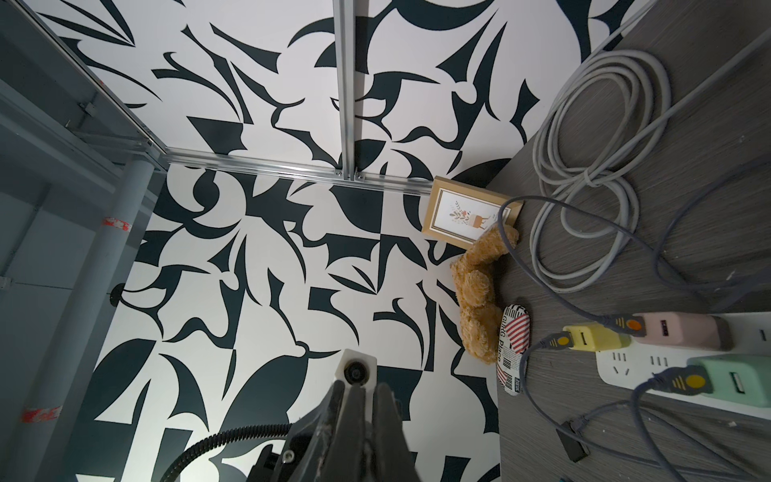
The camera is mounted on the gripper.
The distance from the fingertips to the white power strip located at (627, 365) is 14.2 in.
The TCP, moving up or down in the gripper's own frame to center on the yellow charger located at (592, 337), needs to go 5.1 in down.
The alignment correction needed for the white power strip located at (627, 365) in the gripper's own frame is 11.2 in to the right and 6.3 in down.
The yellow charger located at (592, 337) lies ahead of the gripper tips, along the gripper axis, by 6.3 in.
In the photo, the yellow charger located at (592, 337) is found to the right of the gripper.
